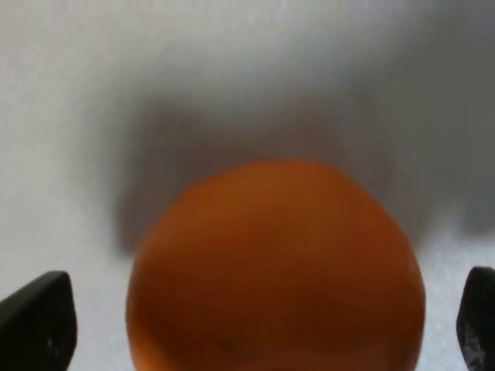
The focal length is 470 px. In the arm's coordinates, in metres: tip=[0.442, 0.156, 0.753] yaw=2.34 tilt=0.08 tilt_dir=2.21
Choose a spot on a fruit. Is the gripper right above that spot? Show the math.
Fruit: at (274, 268)
Going straight down, the gripper lands at: (254, 242)
Error right in the image ≈ 0.000 m
Error up in the image ≈ 0.021 m (as if seen from straight overhead; perspective puts the point's pixel below the landing spot)
Image right, in the arm's axes = (cos(yaw), sin(yaw)) = (cos(2.34), sin(2.34)) = (-0.696, 0.718)
Image up, in the arm's axes = (-sin(yaw), cos(yaw)) = (-0.718, -0.696)
Move = error right * image right + error up * image up = 0.000 * (-0.696, 0.718) + 0.021 * (-0.718, -0.696) = (-0.015, -0.015) m
Target = tip + move = (0.442, 0.156) + (-0.015, -0.015) = (0.427, 0.141) m
Distance to move = sqrt((-0.015)^2 + (-0.015)^2) = 0.021 m
Lined up (within 0.02 m)? 0.021 >= 0.02, so no
